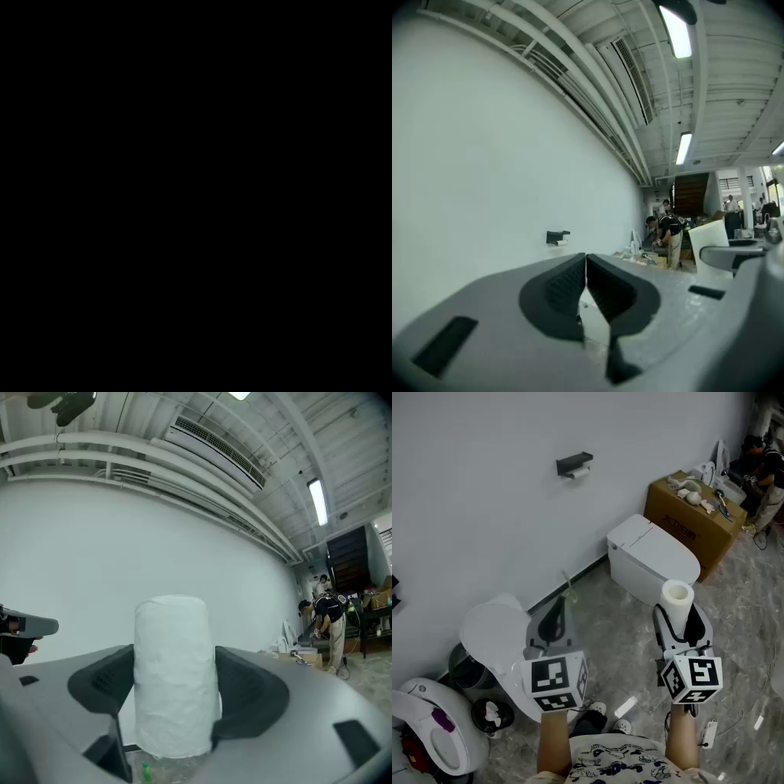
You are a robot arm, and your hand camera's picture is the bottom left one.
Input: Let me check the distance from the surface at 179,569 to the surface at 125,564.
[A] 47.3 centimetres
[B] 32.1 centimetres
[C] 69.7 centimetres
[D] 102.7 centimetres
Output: A
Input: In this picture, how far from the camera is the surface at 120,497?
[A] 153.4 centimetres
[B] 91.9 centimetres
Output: B
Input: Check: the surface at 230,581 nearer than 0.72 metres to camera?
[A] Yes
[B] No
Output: B
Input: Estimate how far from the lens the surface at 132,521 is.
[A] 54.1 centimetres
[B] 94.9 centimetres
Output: B
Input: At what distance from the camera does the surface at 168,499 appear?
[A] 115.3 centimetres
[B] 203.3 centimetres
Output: A
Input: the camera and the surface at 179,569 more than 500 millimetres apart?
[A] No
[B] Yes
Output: B
